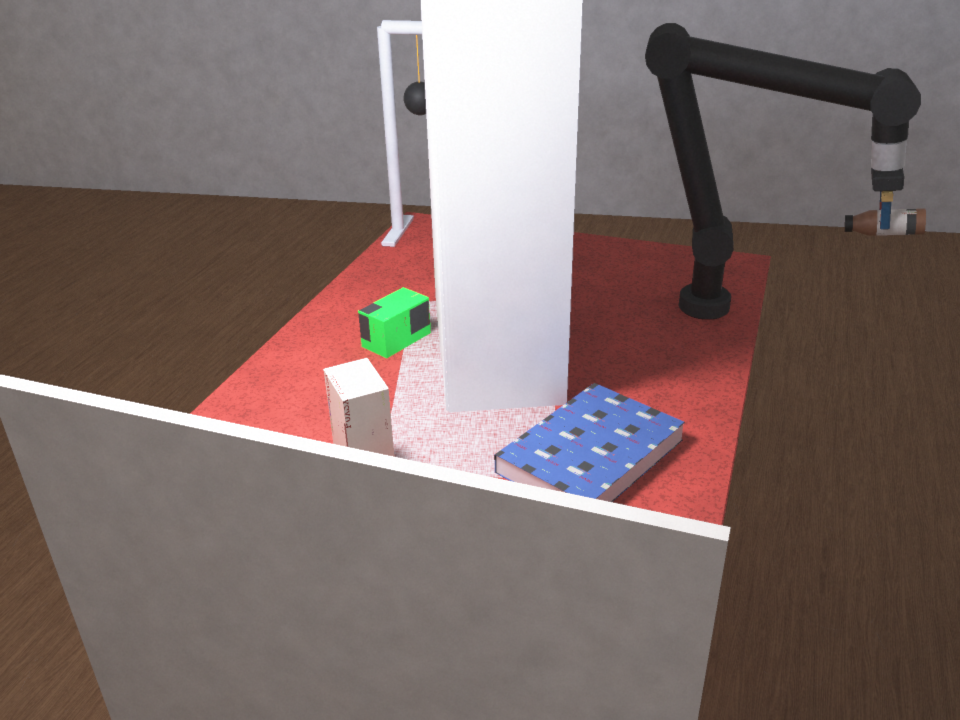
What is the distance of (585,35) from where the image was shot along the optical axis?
3874mm

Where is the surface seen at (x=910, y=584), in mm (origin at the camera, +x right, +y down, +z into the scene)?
(1076, 561, 2248)

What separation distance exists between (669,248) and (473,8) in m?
0.970

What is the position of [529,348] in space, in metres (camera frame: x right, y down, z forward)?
(0.078, -0.018, 1.421)

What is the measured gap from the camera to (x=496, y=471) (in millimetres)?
1338

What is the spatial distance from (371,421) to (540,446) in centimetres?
25.9

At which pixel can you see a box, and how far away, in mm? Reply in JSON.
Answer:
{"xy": [394, 322], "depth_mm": 1601}

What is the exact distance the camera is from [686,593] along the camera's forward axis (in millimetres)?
890

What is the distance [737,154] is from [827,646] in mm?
2526

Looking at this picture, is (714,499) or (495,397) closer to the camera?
(714,499)

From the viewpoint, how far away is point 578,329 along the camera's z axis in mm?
1696

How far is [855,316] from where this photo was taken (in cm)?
340.6

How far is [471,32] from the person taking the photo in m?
1.162

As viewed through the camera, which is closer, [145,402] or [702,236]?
[702,236]

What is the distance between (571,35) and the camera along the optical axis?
3.855 feet

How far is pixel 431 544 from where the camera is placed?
0.978 m

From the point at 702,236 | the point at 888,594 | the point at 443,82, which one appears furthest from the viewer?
the point at 888,594

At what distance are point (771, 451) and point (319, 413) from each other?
169.5 cm
